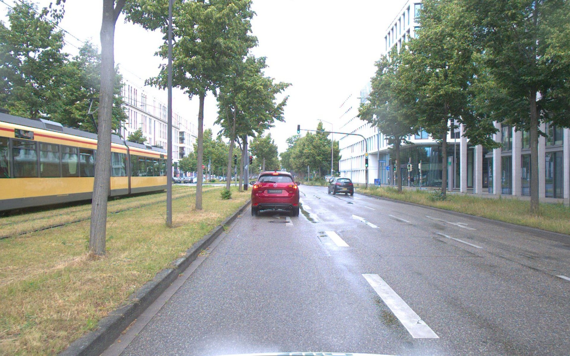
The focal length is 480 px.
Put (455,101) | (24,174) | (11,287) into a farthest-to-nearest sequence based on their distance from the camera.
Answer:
(455,101) > (24,174) > (11,287)

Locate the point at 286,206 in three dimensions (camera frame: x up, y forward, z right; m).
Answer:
(-1.08, 17.27, -0.11)

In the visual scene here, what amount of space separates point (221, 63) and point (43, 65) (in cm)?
1437

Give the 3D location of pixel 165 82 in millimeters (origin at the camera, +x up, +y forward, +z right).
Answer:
(2676, 14572, -3765)

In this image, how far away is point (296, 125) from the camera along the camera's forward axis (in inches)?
1864

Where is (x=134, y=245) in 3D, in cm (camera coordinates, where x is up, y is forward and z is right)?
(-128, 917, -298)

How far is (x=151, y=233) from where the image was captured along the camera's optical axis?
1083 cm

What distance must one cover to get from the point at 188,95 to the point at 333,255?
996cm

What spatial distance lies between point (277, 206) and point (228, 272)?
963 centimetres

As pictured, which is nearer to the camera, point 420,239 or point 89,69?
point 420,239

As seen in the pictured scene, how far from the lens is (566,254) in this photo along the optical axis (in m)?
9.64

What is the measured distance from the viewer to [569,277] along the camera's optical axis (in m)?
7.29

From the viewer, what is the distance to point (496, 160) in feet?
147

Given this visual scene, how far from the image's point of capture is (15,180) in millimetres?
15870

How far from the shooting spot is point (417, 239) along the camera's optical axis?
11672mm

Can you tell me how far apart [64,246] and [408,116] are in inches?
956

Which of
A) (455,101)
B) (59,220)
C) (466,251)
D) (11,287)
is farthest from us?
(455,101)

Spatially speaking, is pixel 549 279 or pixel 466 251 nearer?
pixel 549 279

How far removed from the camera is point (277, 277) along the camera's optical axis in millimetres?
7219

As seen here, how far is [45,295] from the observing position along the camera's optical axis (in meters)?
5.39

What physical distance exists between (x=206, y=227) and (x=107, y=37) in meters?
5.71

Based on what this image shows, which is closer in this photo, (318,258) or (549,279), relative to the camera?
(549,279)

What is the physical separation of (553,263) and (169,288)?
22.1 ft
